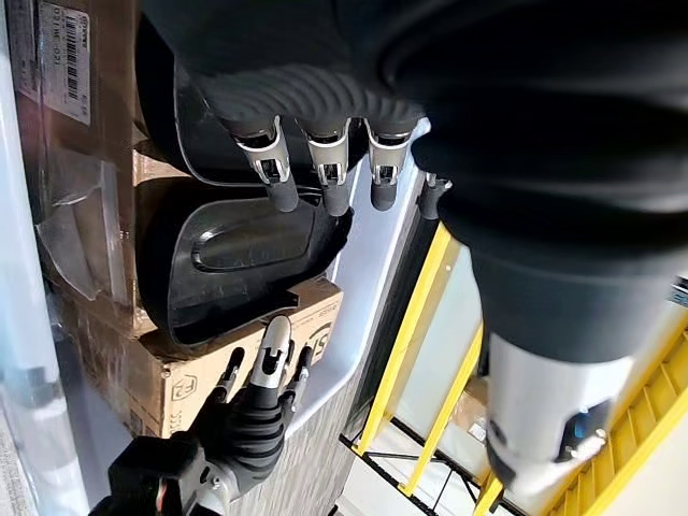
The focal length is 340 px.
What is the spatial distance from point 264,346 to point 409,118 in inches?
7.38

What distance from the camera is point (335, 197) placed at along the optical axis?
0.179 m

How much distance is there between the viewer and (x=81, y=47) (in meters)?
0.245

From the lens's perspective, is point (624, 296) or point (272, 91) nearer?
point (624, 296)

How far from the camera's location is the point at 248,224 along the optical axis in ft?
1.158

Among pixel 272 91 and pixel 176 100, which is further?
pixel 176 100

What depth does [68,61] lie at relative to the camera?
253 millimetres

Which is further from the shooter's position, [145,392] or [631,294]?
[145,392]

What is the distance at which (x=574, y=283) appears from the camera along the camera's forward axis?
52 mm

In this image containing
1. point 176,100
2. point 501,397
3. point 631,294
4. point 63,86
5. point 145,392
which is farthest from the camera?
point 145,392

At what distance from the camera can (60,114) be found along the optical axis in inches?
10.83

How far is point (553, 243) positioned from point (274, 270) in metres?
0.387

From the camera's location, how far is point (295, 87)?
0.079m

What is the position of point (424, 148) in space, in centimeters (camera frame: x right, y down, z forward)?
(1.4, -2.6, 6.7)

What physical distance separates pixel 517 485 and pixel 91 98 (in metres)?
0.351

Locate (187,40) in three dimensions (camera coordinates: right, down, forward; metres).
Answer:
(-0.034, -0.049, 0.069)

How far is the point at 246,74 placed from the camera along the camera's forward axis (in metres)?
0.076

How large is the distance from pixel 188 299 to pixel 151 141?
0.143 metres

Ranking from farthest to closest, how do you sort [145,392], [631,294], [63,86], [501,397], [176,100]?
[145,392] → [63,86] → [176,100] → [501,397] → [631,294]

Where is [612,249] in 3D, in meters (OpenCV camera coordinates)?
(0.037, -0.004, 0.048)

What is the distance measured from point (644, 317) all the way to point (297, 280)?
42.4 centimetres

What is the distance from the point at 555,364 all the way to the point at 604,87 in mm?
44

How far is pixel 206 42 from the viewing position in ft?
0.225
